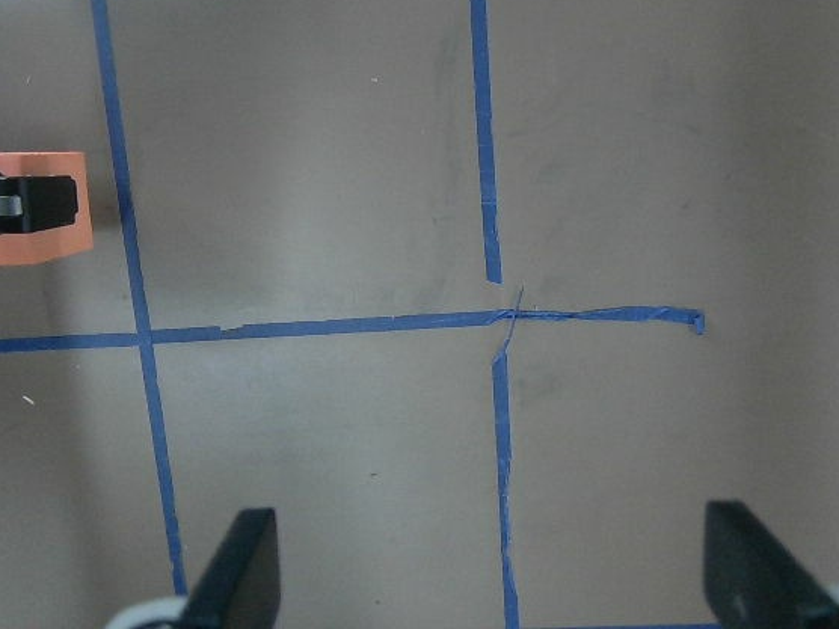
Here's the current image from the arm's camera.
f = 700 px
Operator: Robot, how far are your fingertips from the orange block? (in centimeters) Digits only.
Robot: 34.8
